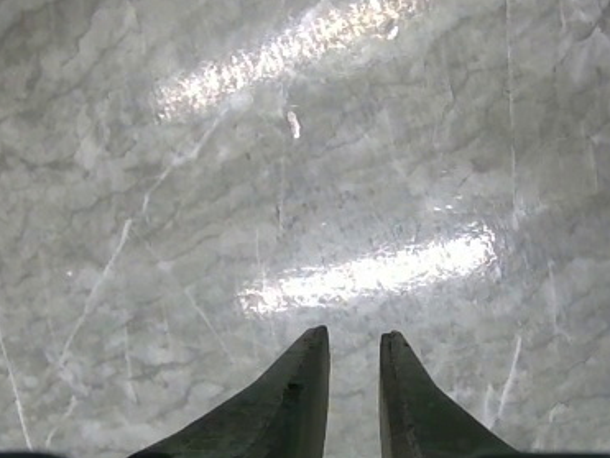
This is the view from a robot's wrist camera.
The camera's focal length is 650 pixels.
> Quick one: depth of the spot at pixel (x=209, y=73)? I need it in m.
It's 0.218 meters away.
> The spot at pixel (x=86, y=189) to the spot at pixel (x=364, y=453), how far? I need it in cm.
Looks like 14.8 centimeters.
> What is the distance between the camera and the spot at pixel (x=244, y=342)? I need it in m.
I'd estimate 0.252 meters.
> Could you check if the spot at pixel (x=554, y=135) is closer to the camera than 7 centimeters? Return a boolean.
False
